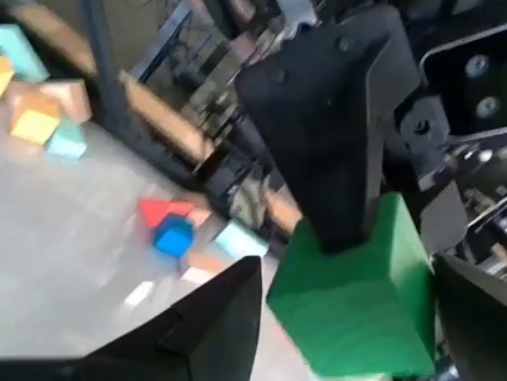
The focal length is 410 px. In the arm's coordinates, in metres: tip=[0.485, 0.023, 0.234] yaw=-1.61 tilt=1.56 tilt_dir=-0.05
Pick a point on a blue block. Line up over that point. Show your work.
Blue block: at (175, 229)
Spot straight below the gripper: (343, 277)
Error right in the image: about -0.026 m
Error up in the image: about 0.282 m
Image right, in the arm's axes = (cos(yaw), sin(yaw)) = (cos(-1.61), sin(-1.61)) = (-0.039, -0.999)
Image up, in the arm's axes = (-sin(yaw), cos(yaw)) = (0.999, -0.039)
Move = error right * image right + error up * image up = -0.026 * (-0.039, -0.999) + 0.282 * (0.999, -0.039) = (0.283, 0.015) m
Goal = tip + move = (0.485, 0.023) + (0.283, 0.015) = (0.768, 0.038) m
Length of the move = sqrt(0.283^2 + 0.015^2) = 0.283 m
Lined up before the move (within 0.02 m)? 0.283 >= 0.02, so no
